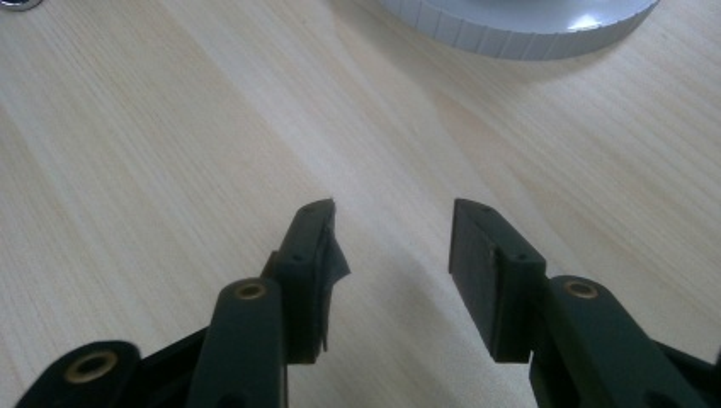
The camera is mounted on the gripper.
Input: Compare point (526,334) with point (613,140): which one is closer to the camera?
Output: Point (526,334) is closest.
Input: From where this photo was taken, how far away is point (329,89), in m? A rough figure will do.
Output: I'd estimate 0.16 m.
Input: Give the depth of point (286,186) relative to the camera. [m] A rough figure will do.
Output: The camera is 0.15 m from point (286,186).
Input: Find the depth of point (33,311). [m] A rough figure will do.
Output: It's roughly 0.13 m from the lens.
Input: what depth is point (432,87) at
[m] A rough figure will do.
Output: Estimated at 0.17 m.
Input: how far away is point (286,186) from point (318,260)
[m] A rough figure will do.
Output: Somewhere around 0.08 m.
